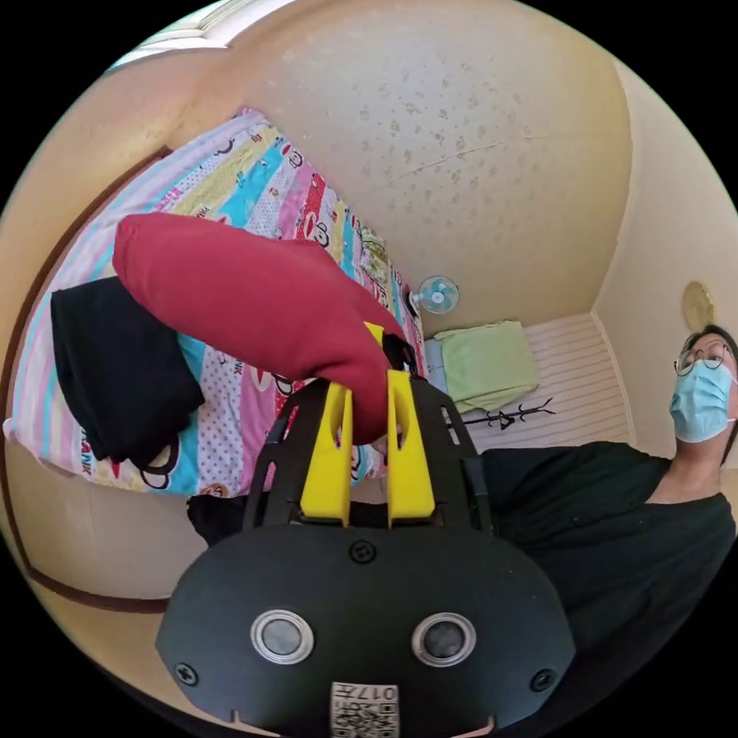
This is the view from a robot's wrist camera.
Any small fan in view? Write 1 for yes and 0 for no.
1
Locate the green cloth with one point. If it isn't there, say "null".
<486, 362>
